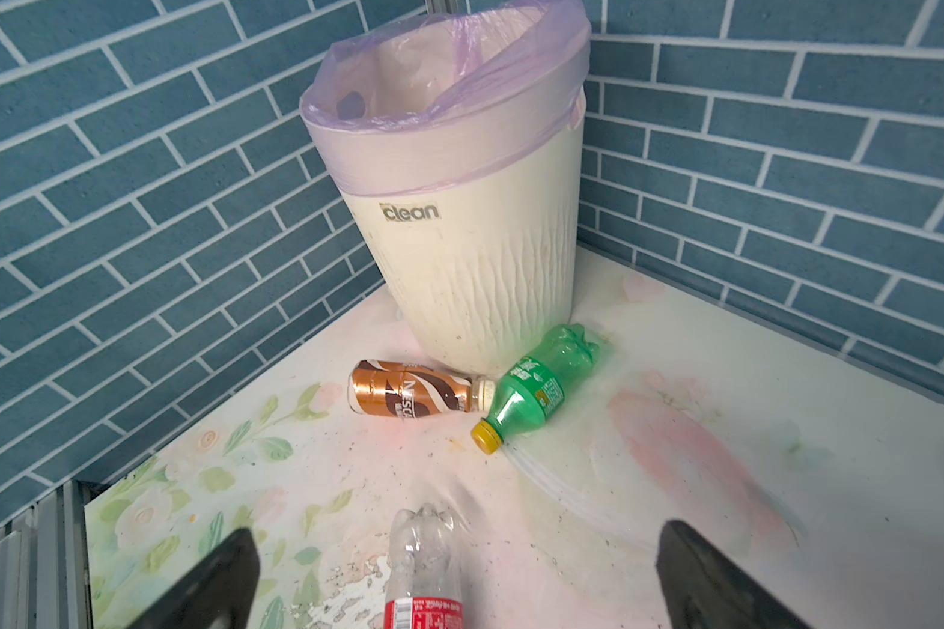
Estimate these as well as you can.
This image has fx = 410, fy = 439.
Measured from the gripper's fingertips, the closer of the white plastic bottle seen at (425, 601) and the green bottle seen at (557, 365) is the white plastic bottle.
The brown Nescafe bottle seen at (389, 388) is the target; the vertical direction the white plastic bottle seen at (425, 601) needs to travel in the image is up.
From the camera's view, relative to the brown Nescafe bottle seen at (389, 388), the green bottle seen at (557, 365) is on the right.
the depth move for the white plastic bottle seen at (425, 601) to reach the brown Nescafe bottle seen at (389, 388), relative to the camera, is farther
